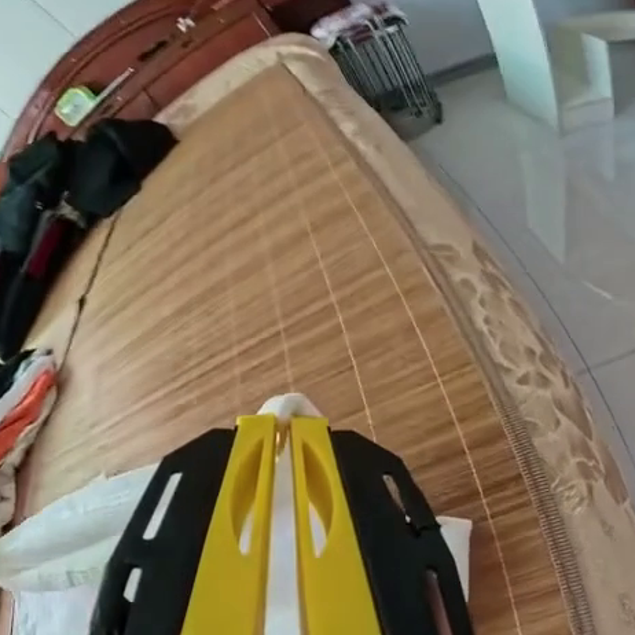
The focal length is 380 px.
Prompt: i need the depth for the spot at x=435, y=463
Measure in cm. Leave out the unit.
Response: 26.3

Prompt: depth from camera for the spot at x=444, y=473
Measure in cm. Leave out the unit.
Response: 25.5

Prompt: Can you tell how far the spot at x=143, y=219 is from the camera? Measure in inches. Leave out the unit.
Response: 40.2

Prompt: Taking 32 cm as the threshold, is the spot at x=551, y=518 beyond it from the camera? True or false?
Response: False.

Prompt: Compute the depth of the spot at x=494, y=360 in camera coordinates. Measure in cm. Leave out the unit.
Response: 29.5

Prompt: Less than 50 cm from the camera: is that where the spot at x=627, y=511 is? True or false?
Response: True.

